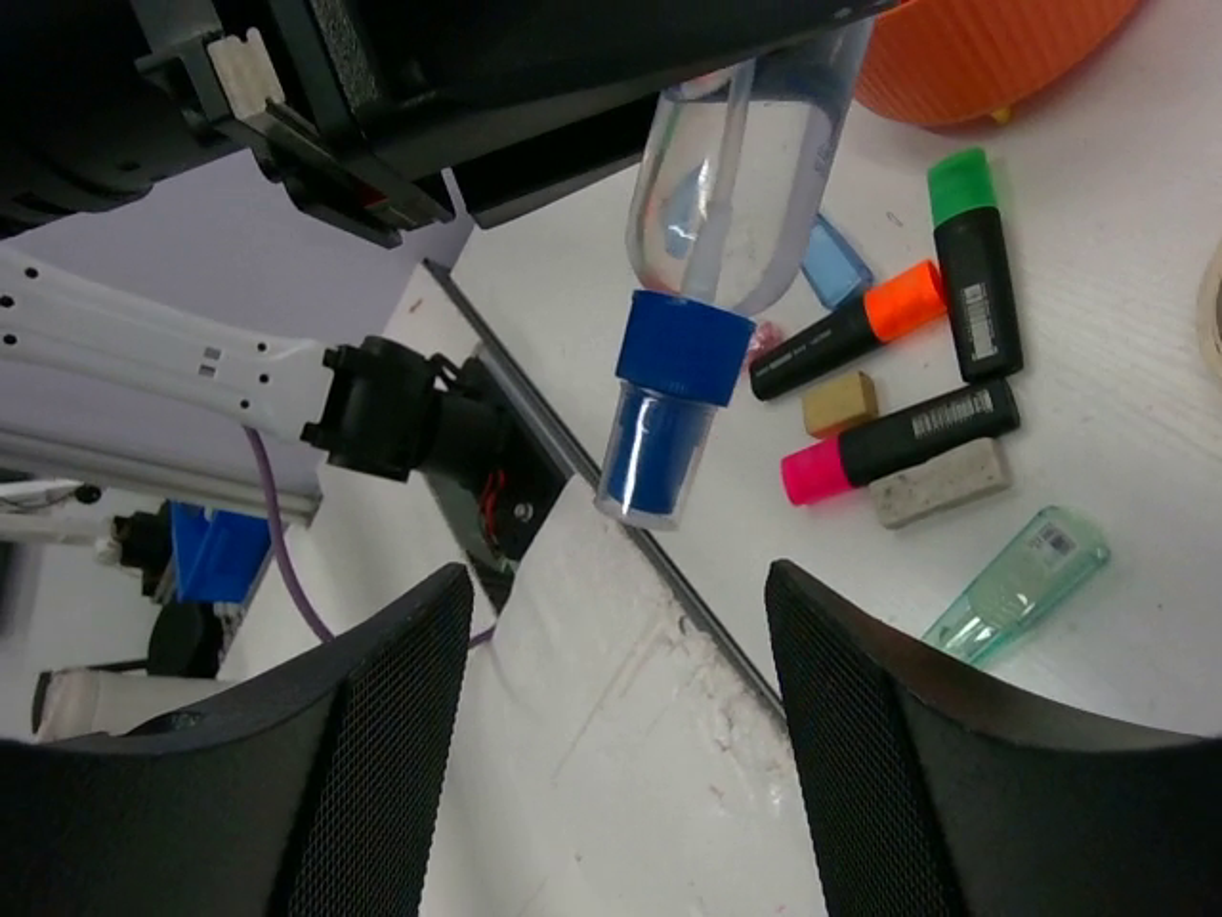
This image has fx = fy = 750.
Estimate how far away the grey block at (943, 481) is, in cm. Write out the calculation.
Real size ≈ 5.5 cm
Opposite edges: (874, 507), (1003, 460)
Apparent size = √((1003 − 874)² + (507 − 460)²) = 137 px
Depth = focal length × real size ÷ apparent size = 750 × 5.5 ÷ 137 = 30.1 cm
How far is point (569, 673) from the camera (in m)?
0.45
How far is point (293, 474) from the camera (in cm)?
82.4
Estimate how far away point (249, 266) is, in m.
0.70
